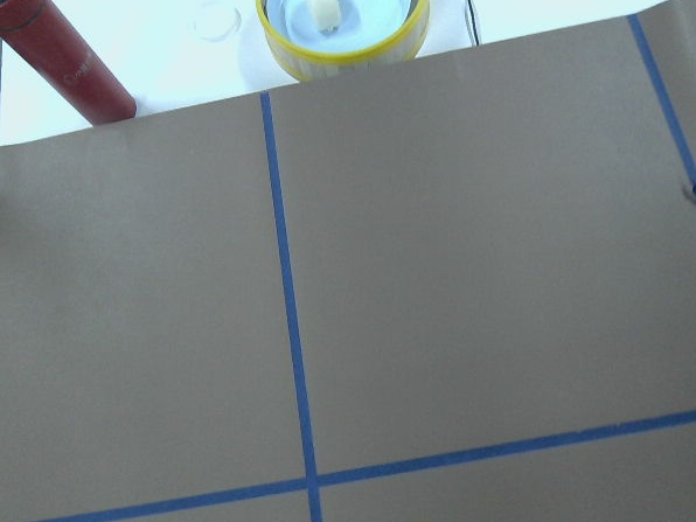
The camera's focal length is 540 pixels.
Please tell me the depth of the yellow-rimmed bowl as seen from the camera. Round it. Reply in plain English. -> The camera is 60 cm from the yellow-rimmed bowl.
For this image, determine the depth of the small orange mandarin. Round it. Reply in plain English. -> I don't see the small orange mandarin anywhere in the frame.
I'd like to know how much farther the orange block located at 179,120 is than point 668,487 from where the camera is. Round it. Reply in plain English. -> I don't see the orange block anywhere in the frame.
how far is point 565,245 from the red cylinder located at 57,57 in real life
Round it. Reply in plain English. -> Somewhere around 50 cm.
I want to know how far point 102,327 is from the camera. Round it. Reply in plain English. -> It's 51 cm away.
